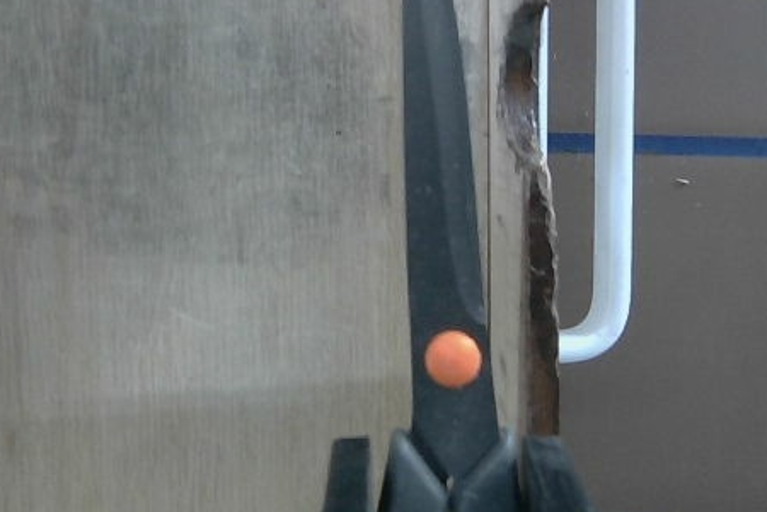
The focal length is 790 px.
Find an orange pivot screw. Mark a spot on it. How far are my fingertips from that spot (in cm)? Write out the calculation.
Where the fingertips would meet: at (445, 487), depth ≈ 16.0 cm
Orange pivot screw: at (454, 357), depth ≈ 14.3 cm
Forward = object depth − fingertip depth = 14.3 − 16.0 = -1.7 cm
Right of the fingertips ≈ 0.0 cm
Down from the fingertips ≈ -3.0 cm
Distance = √(forward² + right² + down²) = √((-1.7)² + 0.0² + (-3.0)²) = 3.4 cm
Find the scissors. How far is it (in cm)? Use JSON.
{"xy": [488, 502], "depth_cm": 14.5}
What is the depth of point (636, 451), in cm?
40.8
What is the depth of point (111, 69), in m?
0.254
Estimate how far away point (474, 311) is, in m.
0.143
